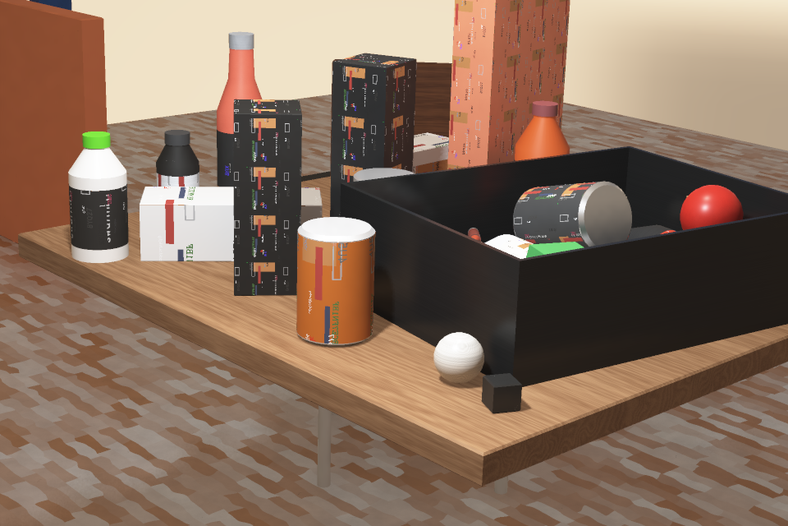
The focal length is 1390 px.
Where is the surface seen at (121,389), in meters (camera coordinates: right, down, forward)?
(-0.675, 0.314, 3.447)

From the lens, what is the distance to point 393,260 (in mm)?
1377

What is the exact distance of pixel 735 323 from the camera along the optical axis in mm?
1384

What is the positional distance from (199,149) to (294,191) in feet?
15.038

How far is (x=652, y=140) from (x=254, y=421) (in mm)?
3574

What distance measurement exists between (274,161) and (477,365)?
333mm

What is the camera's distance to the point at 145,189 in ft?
5.253

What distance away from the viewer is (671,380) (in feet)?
4.180

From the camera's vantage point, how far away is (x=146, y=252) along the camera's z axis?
1.559m

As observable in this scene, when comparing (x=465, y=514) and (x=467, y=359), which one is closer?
(x=467, y=359)

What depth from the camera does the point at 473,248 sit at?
126.0cm

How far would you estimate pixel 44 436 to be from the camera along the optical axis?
3.176m

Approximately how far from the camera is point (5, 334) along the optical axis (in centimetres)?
378.9

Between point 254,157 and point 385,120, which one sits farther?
point 385,120

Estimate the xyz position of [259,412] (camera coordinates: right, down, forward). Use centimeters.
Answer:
(-32.2, 35.9, 334.0)

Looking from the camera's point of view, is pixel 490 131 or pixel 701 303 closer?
pixel 701 303

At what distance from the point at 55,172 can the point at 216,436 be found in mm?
1424

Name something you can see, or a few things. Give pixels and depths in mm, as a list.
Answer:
- bottle (98,203): 1531 mm
- can (335,281): 1302 mm
